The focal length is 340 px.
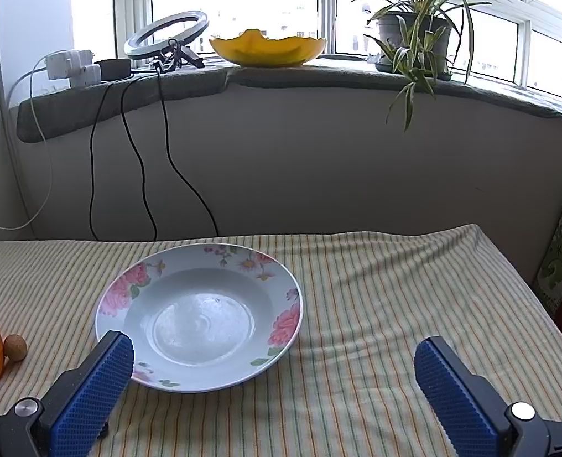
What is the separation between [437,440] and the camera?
185mm

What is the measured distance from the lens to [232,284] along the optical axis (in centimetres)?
32.4

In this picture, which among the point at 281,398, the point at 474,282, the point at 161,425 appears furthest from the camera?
the point at 474,282

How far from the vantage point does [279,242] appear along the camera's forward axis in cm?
40.9

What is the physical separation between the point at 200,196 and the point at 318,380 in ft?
1.307

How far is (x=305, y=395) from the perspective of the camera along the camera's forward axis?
22.9cm

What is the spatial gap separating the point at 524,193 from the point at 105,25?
52.30 inches

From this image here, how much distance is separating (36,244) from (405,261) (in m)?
0.497

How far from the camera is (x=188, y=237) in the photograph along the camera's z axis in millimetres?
599

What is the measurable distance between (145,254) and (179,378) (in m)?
0.204

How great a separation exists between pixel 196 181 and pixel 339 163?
236 mm

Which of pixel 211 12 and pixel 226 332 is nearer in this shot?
pixel 226 332

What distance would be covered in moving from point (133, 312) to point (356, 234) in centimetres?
26.7

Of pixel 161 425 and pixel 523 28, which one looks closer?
pixel 161 425

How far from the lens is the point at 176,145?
1.669ft

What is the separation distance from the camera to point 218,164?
1.752 feet

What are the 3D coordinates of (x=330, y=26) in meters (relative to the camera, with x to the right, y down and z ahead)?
(0.186, -0.743, 1.085)

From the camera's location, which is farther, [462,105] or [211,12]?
[211,12]

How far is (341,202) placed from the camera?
57.6cm

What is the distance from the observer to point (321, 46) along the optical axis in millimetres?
514

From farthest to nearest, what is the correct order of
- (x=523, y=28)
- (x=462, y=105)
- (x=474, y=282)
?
(x=523, y=28)
(x=462, y=105)
(x=474, y=282)

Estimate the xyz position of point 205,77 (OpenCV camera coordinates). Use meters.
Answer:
(-0.112, -0.229, 0.469)

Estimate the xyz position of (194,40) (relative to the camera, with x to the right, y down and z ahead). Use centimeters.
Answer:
(-22.8, -51.0, 80.0)
